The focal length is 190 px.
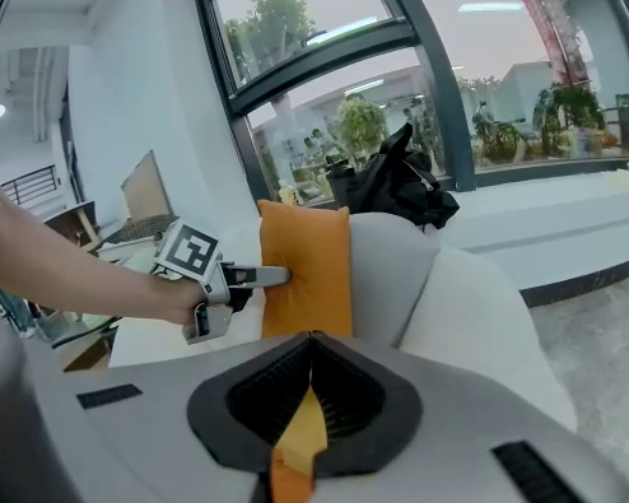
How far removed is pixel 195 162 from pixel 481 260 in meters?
0.934

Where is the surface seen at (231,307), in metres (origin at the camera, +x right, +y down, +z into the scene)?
(-0.119, 0.082, 0.260)

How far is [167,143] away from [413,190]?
97.7cm

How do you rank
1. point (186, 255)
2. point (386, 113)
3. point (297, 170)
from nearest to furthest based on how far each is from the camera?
point (186, 255) < point (386, 113) < point (297, 170)

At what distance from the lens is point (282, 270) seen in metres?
0.304

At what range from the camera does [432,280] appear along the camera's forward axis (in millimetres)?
328

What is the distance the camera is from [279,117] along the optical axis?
0.799 meters

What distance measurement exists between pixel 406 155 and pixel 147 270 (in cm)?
81.4

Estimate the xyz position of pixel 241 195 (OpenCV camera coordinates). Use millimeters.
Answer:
(-346, -262, 848)

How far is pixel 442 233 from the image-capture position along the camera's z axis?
18.07 inches

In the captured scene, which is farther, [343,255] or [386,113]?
[386,113]

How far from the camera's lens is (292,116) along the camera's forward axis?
2.557ft

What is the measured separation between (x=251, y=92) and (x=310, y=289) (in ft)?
3.042

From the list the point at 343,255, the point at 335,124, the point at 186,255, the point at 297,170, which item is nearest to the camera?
the point at 186,255

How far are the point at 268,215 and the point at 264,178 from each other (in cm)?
71.9

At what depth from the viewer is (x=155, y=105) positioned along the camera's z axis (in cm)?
57.7

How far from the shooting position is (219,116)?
0.722m

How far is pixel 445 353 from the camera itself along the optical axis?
0.780ft

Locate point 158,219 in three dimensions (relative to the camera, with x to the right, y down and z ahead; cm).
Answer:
(-71.7, -13.7, 73.0)

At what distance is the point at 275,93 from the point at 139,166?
855 millimetres

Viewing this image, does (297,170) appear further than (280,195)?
Yes

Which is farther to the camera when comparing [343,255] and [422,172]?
[422,172]

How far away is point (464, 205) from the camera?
0.490m
